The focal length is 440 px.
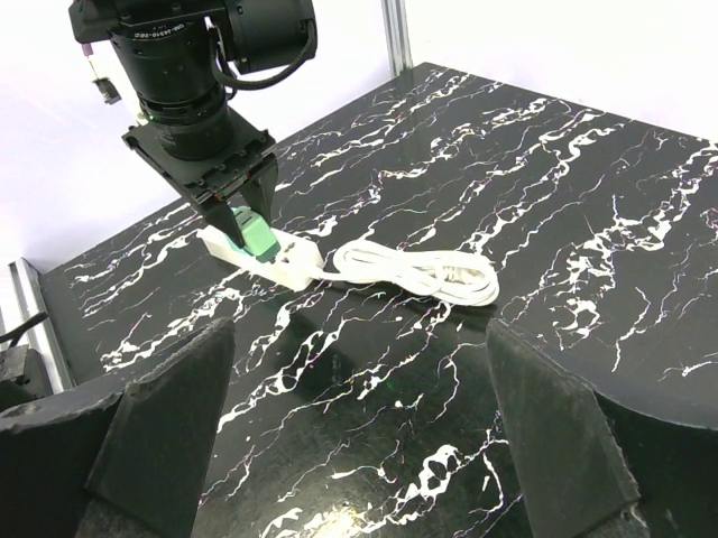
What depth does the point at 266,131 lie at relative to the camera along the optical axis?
35.5 cm

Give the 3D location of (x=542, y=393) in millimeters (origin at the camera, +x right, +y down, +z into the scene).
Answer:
(42, 28, 102)

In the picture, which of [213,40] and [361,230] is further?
[361,230]

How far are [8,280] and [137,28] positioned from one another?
0.524m

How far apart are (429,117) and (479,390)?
18.44 inches

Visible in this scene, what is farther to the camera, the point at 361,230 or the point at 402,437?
the point at 361,230

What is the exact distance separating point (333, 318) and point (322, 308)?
0.065ft

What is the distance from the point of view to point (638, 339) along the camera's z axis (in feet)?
1.227

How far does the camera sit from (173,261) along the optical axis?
22.03 inches

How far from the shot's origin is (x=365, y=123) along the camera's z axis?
0.709 m

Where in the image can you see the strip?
(286, 260)

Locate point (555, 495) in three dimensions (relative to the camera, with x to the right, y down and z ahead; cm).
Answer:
(4.2, 4.9, 9.6)

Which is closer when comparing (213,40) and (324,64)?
(213,40)

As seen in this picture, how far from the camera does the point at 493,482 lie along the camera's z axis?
0.320 m

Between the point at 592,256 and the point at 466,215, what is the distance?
144mm

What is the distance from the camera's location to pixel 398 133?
0.669 metres

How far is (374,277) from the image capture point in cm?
45.0

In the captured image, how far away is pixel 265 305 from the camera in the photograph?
479 millimetres

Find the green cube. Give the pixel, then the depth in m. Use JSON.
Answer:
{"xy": [255, 239], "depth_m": 0.411}
